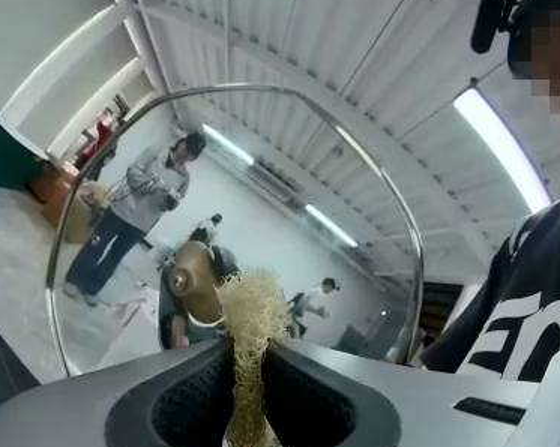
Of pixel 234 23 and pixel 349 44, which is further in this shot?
pixel 234 23

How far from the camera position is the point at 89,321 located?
46.92 inches

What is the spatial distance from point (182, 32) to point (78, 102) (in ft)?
5.81

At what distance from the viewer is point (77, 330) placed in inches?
40.48

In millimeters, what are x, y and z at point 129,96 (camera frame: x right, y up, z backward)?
(-2456, 2190, -3042)

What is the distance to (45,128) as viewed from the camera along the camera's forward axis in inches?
77.19

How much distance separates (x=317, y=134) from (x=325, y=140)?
12.4cm

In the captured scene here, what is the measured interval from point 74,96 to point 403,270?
19.447ft

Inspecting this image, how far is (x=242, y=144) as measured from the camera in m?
3.92

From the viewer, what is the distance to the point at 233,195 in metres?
4.57

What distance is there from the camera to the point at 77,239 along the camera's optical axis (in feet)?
6.16

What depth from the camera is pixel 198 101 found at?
11.573 feet

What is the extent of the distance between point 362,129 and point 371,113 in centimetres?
19.3

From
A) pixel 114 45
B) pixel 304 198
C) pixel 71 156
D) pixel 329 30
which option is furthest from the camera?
pixel 304 198

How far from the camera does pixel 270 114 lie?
3075 mm

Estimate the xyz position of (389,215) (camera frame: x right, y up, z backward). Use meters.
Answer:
(1.674, 0.127, -3.398)

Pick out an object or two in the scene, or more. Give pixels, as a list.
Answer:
- glass (356, 192)

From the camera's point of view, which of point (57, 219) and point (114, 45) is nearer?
point (57, 219)
